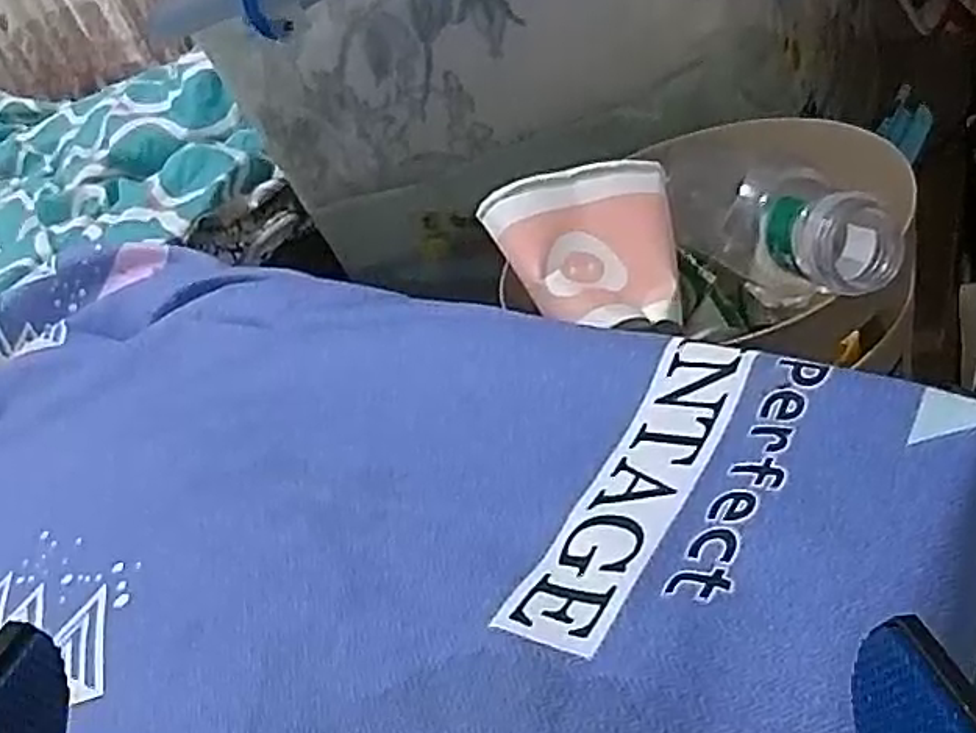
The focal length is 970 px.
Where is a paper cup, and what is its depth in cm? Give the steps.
Location: (594, 253)
Edge pixels: (504, 259), (673, 236)
Size in the image = √((673 - 504)² + (259 - 236)²) = 171 px
Actual size ≈ 7.8 cm
Depth = focal length · actual size / size in the image = 970 · 7.8 / 171 = 44.2 cm
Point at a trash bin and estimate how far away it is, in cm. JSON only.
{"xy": [875, 160], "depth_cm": 45.6}
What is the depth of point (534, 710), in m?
0.249
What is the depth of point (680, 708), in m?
0.231
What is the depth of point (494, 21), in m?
0.567
